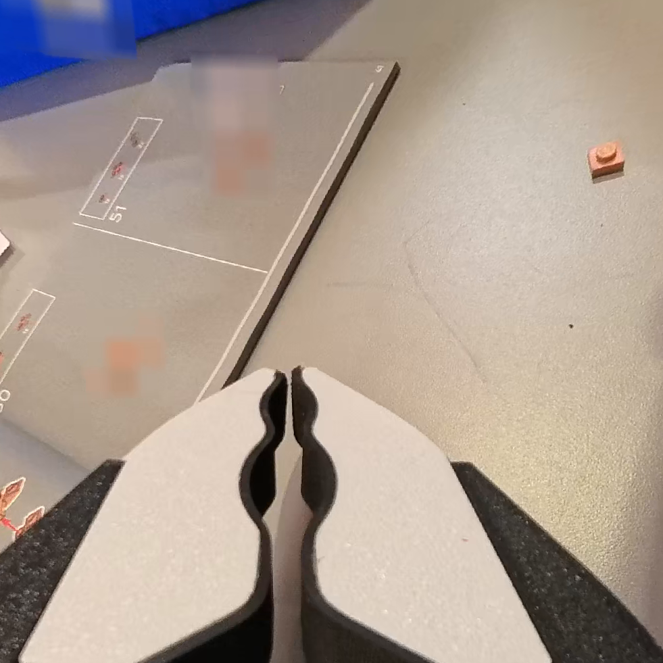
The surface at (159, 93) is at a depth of 27.4 cm.
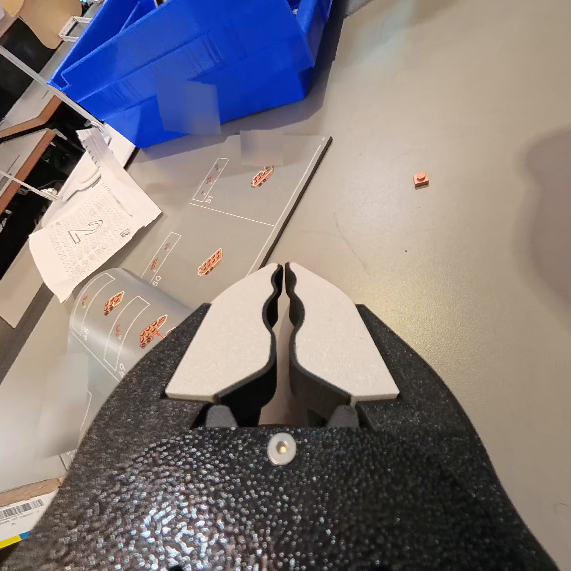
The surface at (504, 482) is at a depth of 9.7 cm.
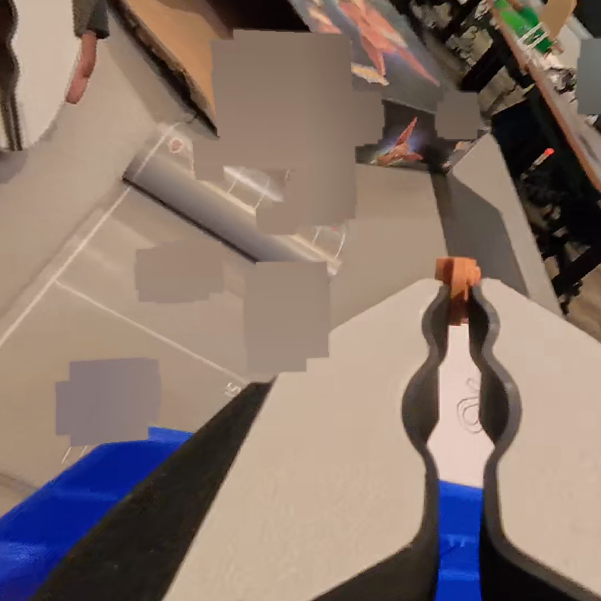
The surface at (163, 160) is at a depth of 37.1 cm.
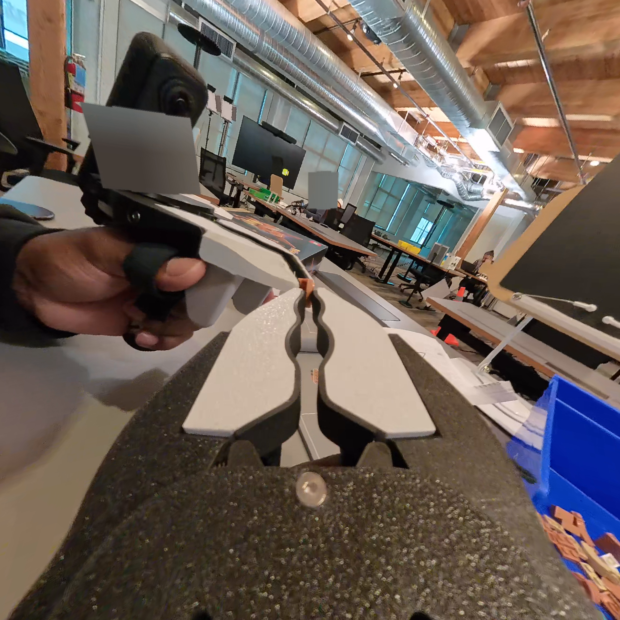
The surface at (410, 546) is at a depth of 4.3 cm.
